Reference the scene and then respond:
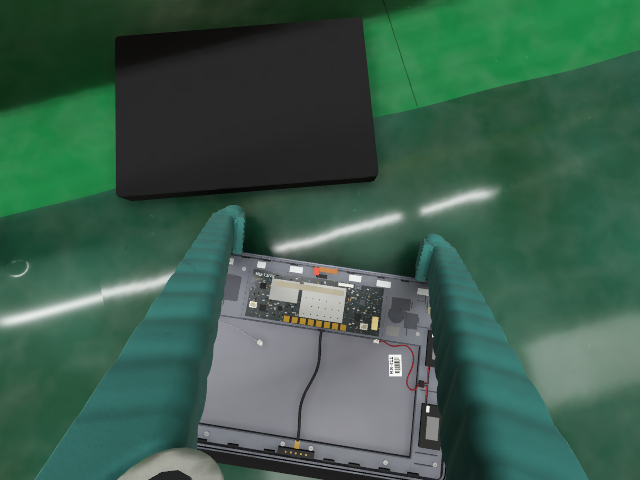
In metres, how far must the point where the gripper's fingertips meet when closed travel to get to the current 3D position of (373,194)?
0.08

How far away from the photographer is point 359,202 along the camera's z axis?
0.32 metres

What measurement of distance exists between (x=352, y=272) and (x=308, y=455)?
7.21 inches

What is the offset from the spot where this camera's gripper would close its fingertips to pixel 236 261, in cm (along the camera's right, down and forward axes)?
(-10.3, 2.4, -1.0)

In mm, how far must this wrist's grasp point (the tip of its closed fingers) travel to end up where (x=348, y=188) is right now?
69

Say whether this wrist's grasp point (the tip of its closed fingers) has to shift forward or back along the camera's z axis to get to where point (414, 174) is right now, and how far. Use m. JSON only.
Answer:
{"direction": "forward", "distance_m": 0.022}

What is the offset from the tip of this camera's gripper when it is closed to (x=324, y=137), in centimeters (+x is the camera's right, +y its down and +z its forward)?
(-0.7, -11.8, 0.6)

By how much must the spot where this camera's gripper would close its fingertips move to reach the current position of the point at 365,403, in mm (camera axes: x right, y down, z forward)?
(34, 167, -29)

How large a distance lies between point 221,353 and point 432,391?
22.0 cm

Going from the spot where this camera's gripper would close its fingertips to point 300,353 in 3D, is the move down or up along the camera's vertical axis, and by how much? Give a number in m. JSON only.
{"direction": "down", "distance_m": 0.119}

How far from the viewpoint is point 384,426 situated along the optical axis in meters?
0.27

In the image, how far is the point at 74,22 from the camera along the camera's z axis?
1.139 ft

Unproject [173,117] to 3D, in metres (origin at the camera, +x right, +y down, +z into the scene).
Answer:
(-0.170, -0.142, 0.313)

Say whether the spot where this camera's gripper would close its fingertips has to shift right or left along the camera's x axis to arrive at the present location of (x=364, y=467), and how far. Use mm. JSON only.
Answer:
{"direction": "right", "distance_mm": 31}

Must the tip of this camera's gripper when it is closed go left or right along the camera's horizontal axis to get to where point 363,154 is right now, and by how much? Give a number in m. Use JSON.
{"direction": "right", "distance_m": 0.037}

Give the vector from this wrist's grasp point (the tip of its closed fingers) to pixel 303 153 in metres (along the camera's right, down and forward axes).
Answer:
(-0.031, -0.099, 0.005)

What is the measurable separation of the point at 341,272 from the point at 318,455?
7.10 inches

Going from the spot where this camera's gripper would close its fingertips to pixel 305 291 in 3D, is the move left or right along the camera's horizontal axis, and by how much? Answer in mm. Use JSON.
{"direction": "left", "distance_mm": 28}

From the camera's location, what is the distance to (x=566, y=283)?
12.30 inches

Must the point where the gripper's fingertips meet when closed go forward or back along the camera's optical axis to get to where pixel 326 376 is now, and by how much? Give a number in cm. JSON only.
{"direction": "back", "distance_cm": 2.5}
